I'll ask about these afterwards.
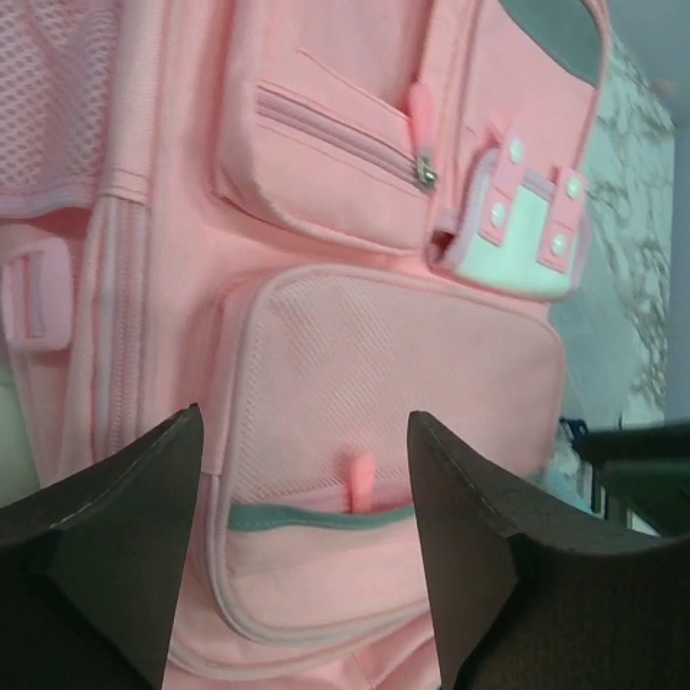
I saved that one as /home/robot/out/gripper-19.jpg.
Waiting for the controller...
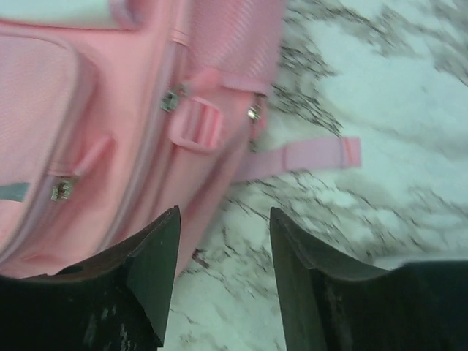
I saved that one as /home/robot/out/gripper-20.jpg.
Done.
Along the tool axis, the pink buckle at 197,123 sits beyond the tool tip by 60 millimetres.
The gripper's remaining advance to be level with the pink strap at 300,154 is 100 millimetres.
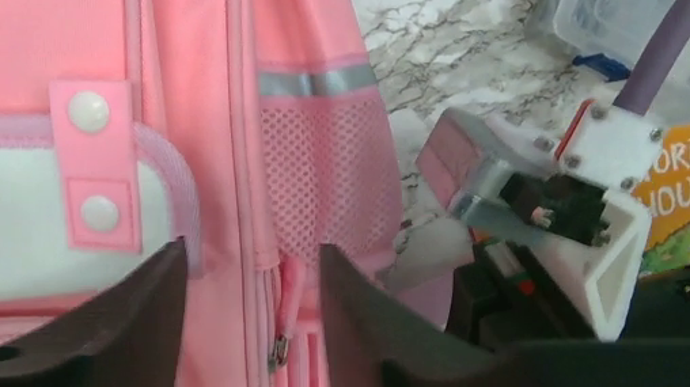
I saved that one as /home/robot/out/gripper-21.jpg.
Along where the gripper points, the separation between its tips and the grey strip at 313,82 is 58 millimetres.
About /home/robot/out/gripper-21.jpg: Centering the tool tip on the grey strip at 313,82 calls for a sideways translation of 19 millimetres right.
